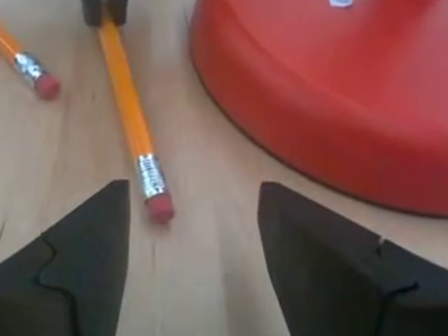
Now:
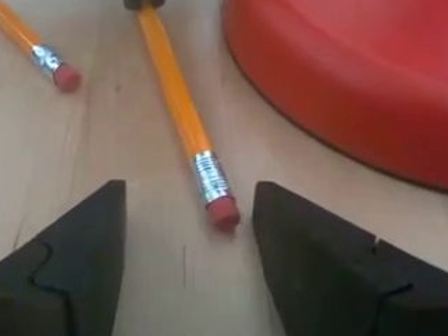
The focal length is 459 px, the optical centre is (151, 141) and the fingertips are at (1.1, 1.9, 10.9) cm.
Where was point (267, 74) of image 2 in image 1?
[229, 94]
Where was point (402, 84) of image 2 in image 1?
[344, 111]
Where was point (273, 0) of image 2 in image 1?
[237, 29]
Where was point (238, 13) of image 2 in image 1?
[206, 38]
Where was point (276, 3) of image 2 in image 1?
[239, 32]
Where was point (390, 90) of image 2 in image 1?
[334, 116]
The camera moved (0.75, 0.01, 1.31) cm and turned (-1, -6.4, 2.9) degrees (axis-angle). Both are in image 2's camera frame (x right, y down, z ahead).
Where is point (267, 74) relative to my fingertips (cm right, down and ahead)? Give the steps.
Match in image 1: (229, 94)
Lens distortion: small
With the camera's turn undone = (229, 94) rotated by (1, 6.4, -2.9) degrees = (280, 79)
Shift in x = 280 - 267 = 13 px
Pixels from centre = 280 - 151 = 129 px
Depth = (focal length · move right - pixels from centre · move ahead) / shift = (459 · 0.75 - 129 · 1.31) / 13 = (344.25 - 168.99) / 13 = 175.26 / 13 = 13.5 cm
Right of the camera = (x - centre x) · depth / focal length = (267 - 151) · 13.5 / 459 = 3.4 cm
Down from the camera = (y - centre y) · depth / focal length = (74 - 141) · 13.5 / 459 = -2.0 cm
From the fingertips = (right, down, depth) - fingertips = (3.4, -2.0, 13.5) - (1.1, 1.9, 10.9) = (2.3, -3.9, 2.6) cm
Between the fingers? no
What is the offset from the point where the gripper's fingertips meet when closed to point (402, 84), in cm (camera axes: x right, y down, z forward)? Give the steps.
Match in image 1: (344, 111)
Lens distortion: small
With the camera's turn undone = (344, 111) rotated by (1, 6.4, -2.9) degrees = (406, 89)
Shift in y = 89 - 84 = 5 px, too small to triangulate
Depth by eye ≈ 10.6 cm
Right of the camera = (x - centre x) · depth / focal length = (402 - 151) · 10.6 / 459 = 5.8 cm
Down from the camera = (y - centre y) · depth / focal length = (84 - 141) · 10.6 / 459 = -1.3 cm
From the fingertips = (right, down, depth) - fingertips = (5.8, -1.3, 10.6) - (1.1, 1.9, 10.9) = (4.7, -3.2, -0.3) cm
Between the fingers? no
